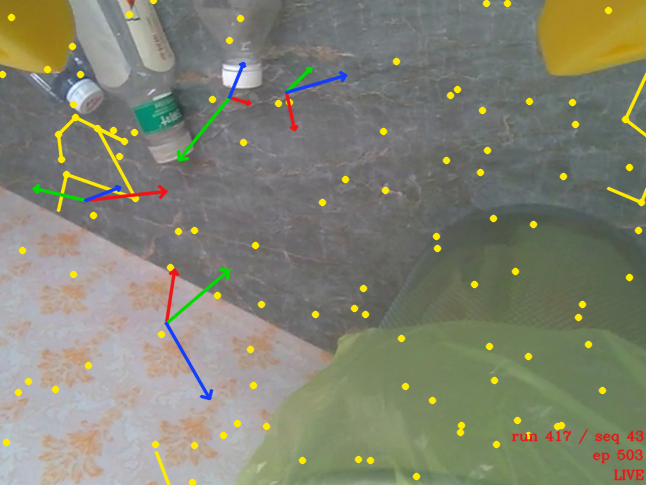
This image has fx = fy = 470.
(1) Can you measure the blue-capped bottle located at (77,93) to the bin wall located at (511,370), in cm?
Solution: Looks like 45.1 cm.
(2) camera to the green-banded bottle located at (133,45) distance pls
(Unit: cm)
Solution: It's 38.4 cm away.
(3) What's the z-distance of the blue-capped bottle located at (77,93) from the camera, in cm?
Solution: Depth: 44.7 cm.
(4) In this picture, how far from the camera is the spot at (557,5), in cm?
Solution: Roughly 8.9 cm from the viewpoint.
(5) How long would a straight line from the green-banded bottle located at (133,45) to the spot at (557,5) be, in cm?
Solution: Best guess: 37.8 cm.
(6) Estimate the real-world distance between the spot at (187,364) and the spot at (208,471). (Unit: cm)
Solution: It comes to 11.5 cm.
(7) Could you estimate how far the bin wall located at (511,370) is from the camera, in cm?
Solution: 18.6 cm, roughly.
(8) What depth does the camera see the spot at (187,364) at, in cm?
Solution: Approximately 49.5 cm.
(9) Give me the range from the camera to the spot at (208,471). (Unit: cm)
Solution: It's 41.6 cm away.
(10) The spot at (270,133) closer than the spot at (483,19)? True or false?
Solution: False.
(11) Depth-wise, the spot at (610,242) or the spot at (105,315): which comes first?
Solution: The spot at (610,242) is nearer the lens.
